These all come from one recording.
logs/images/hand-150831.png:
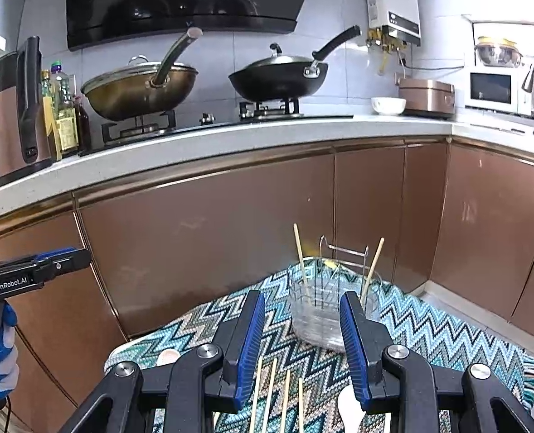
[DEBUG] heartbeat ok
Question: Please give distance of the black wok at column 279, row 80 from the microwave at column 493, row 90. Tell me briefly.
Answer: Straight line: 1.176 meters.

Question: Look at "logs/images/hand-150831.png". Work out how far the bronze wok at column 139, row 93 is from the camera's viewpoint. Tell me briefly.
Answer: Roughly 0.566 meters from the viewpoint.

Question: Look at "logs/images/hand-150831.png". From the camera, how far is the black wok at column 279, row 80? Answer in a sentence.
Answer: The camera is 0.729 meters from the black wok at column 279, row 80.

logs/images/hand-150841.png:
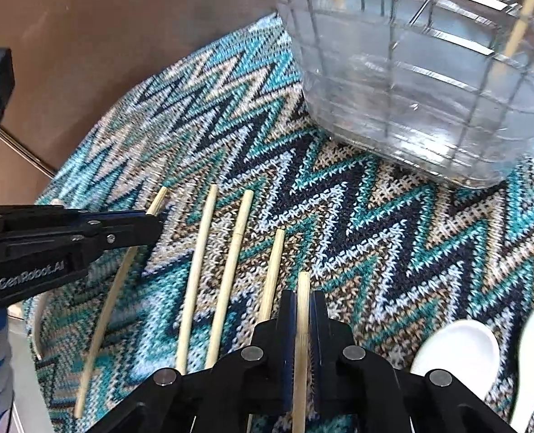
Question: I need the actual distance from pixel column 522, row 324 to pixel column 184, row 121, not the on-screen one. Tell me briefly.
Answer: Roughly 0.275 meters in a straight line.

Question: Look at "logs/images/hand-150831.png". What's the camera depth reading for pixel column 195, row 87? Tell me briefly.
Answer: About 0.967 meters from the camera.

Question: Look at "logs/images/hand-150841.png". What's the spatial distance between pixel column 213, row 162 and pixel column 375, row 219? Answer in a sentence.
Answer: I get 0.113 meters.

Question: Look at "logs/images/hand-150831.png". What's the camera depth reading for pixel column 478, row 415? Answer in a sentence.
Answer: I'd estimate 0.041 meters.

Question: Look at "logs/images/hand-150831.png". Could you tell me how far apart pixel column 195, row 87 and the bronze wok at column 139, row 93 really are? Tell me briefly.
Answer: Straight line: 0.450 meters.

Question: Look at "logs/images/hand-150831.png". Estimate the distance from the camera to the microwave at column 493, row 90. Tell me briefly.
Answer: Depth: 0.982 meters.

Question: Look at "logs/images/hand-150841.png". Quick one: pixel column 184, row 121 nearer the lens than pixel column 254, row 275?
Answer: No

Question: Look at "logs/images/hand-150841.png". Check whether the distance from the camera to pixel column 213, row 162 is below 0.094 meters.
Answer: No

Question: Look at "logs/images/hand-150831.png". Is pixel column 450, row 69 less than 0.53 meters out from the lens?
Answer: No

